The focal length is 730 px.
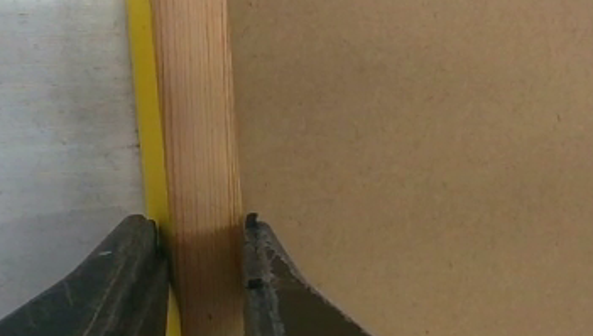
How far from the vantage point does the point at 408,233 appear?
173mm

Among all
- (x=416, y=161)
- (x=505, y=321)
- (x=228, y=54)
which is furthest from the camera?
(x=505, y=321)

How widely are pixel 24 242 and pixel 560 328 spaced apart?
0.454ft

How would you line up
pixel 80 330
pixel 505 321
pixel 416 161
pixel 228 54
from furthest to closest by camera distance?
pixel 505 321 → pixel 416 161 → pixel 228 54 → pixel 80 330

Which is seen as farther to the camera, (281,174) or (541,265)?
(541,265)

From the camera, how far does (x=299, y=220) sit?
16.0 centimetres

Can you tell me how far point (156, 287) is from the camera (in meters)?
0.119

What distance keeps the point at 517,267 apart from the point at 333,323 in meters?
0.111

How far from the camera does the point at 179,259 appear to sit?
0.469 ft

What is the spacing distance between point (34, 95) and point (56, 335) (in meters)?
0.071

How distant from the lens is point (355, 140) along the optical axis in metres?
0.163

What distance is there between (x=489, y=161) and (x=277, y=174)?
55 mm

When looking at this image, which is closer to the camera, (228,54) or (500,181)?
(228,54)

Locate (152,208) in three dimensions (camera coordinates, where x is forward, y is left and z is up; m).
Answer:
(0.147, 0.029, -0.008)

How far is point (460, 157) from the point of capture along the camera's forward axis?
6.93 inches

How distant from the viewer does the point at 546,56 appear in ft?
0.595

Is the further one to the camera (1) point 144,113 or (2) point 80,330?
(1) point 144,113

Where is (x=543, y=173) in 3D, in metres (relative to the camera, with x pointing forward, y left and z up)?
(0.188, -0.061, -0.001)

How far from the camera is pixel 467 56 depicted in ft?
0.563

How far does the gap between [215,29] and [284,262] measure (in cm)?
5.0

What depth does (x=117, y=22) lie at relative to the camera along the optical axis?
146mm

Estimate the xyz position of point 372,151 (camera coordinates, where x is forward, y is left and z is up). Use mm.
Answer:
(165, -16, 4)

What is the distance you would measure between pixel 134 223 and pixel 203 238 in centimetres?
1.6
